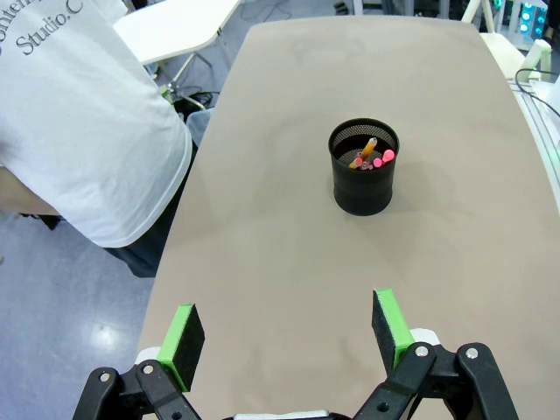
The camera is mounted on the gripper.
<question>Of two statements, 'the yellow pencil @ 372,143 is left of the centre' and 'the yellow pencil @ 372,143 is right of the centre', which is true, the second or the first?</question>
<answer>the second</answer>
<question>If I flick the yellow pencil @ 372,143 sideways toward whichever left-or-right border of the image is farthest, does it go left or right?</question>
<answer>left</answer>
